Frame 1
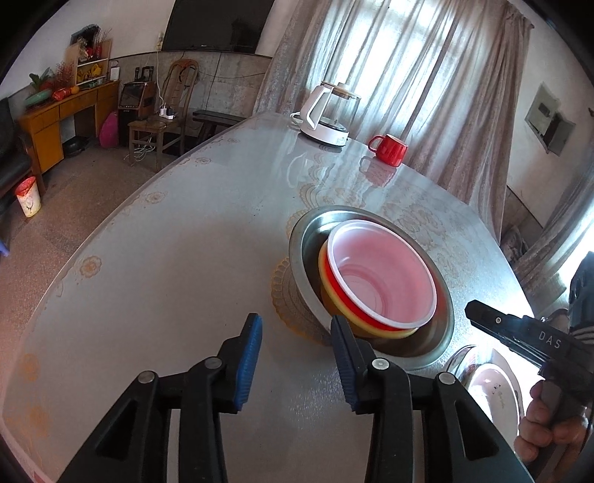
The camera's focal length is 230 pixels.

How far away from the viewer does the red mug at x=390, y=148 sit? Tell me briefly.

Roughly 0.598 meters.

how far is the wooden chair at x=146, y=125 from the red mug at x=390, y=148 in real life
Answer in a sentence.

The distance is about 1.832 meters.

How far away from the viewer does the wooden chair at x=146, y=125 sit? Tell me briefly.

1.330 meters, roughly.

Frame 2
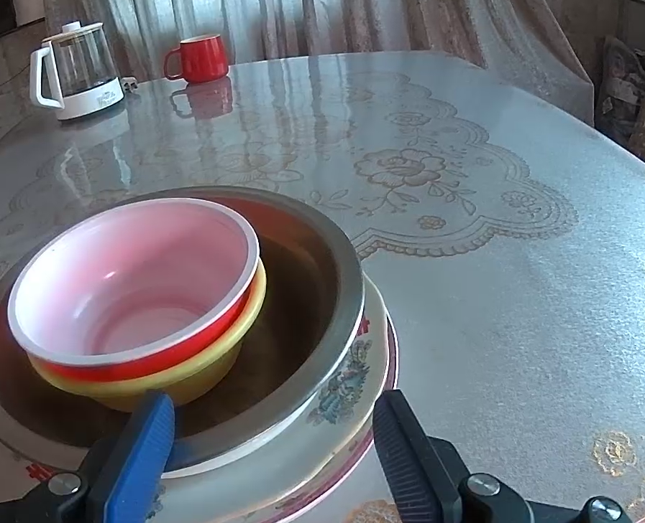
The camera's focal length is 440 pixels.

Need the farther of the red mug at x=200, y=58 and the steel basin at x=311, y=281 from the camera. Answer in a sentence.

The red mug is further away.

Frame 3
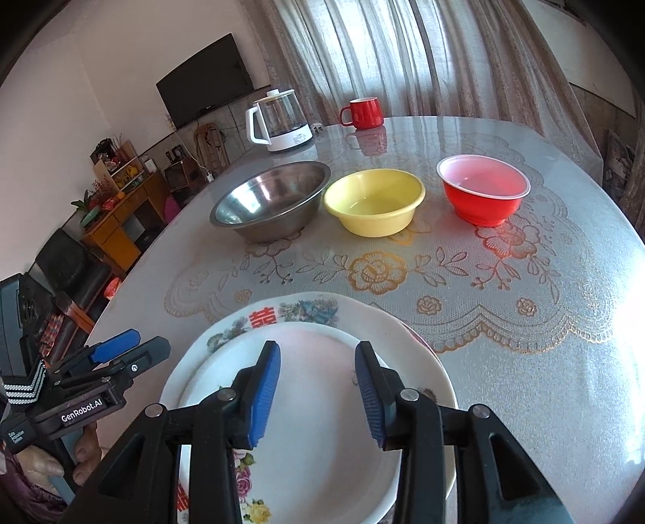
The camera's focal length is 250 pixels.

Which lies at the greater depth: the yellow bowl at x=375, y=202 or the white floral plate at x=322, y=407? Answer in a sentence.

I'd go with the yellow bowl.

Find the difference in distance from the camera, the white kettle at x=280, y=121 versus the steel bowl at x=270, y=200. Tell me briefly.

0.201 meters behind.

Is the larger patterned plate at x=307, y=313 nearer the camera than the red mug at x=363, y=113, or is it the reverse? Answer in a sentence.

The larger patterned plate is closer to the camera.

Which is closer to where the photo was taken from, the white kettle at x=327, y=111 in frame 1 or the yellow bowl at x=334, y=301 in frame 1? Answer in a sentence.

Pretty sure it's the yellow bowl.

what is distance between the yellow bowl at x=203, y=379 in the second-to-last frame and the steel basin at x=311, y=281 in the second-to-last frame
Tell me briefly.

Roughly 0.066 meters.

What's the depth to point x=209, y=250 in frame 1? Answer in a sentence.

It's 0.208 meters away.

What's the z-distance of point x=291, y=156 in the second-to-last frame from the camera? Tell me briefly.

Somewhere near 0.455 meters.

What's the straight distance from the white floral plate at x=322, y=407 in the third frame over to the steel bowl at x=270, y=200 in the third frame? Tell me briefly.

Close to 0.299 meters.

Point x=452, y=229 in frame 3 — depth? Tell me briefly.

Close to 0.240 meters.

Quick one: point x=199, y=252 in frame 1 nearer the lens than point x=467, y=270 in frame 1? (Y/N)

Y

